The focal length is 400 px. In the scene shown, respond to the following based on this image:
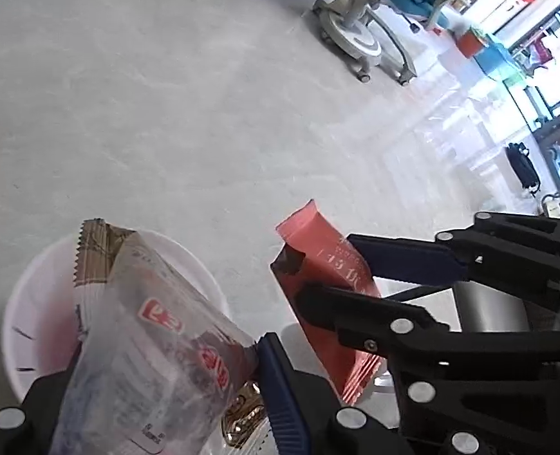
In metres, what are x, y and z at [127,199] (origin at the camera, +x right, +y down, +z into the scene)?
(-0.397, -0.078, 0.988)

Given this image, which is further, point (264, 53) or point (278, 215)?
point (264, 53)

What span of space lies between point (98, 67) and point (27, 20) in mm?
352

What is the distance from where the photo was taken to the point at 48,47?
3.409ft

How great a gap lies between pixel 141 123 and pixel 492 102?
3329 millimetres

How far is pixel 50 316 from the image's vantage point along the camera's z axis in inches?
17.41

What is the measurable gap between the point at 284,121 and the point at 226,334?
139.3 centimetres

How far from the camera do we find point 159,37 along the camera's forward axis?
1295 mm

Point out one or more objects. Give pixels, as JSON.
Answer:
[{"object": "clear plastic wrapper", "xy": [149, 385]}]

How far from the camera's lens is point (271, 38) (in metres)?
1.641

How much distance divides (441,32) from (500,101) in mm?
871

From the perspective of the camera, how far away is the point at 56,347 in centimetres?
44.4

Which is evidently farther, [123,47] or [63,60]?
[123,47]

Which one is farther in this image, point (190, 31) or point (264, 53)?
point (264, 53)

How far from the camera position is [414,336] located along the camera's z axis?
111 mm

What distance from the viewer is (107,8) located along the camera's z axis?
123.7cm

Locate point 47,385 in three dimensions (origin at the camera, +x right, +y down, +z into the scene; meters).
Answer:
(-0.048, 0.034, 0.069)

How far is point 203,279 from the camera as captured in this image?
1.430ft
